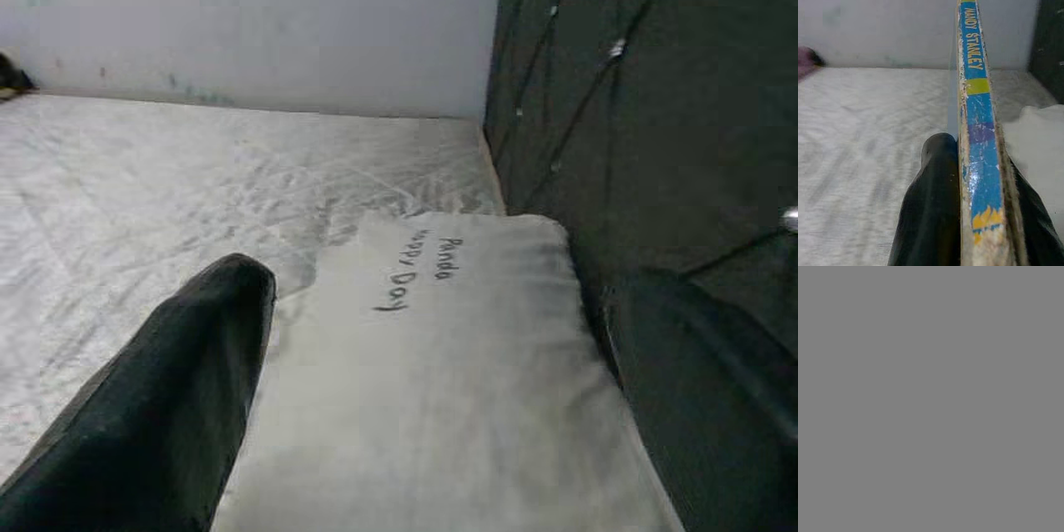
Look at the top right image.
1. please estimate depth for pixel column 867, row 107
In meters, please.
0.95 m from the camera.
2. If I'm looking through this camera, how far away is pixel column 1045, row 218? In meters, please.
Pixel column 1045, row 218 sits about 0.06 m away.
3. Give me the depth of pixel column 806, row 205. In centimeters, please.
Pixel column 806, row 205 sits about 54 cm away.
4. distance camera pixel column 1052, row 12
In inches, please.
Maybe 38 in.
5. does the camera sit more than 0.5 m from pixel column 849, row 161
Yes.
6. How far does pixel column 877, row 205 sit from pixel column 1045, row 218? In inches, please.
Roughly 20 in.
